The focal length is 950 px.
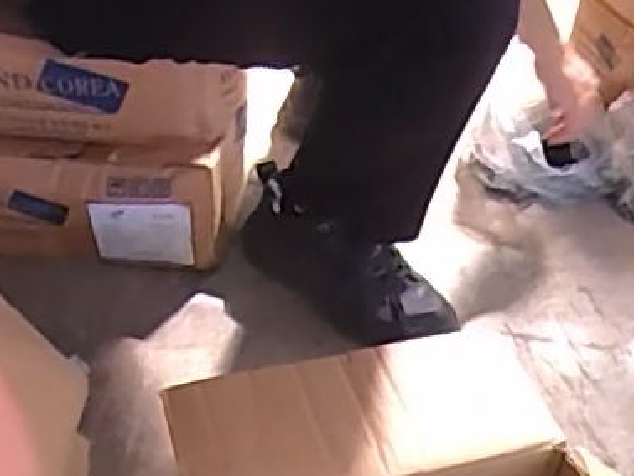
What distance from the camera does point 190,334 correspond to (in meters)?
0.996

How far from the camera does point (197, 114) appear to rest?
987 mm

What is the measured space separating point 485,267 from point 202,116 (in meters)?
0.375

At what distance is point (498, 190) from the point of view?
1.200m

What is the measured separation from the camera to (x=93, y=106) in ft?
3.186

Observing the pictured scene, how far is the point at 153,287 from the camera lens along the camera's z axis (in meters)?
1.067

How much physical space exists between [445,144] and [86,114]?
0.361 m

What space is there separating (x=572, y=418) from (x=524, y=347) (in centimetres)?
10.5

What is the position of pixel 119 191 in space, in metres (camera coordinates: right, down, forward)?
(-0.194, -0.045, 0.986)

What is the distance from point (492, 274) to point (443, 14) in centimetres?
43.7

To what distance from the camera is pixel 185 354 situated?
977 millimetres

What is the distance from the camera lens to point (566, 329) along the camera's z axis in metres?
1.039

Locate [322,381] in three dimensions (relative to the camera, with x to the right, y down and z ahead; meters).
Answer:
(0.006, 0.117, 0.778)

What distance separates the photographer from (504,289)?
1.091m

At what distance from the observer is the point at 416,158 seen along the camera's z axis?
88.9 centimetres

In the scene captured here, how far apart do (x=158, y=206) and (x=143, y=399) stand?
0.197m

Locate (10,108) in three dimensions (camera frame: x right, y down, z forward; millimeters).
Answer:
(-295, -126, 977)

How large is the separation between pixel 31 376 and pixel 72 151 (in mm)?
348
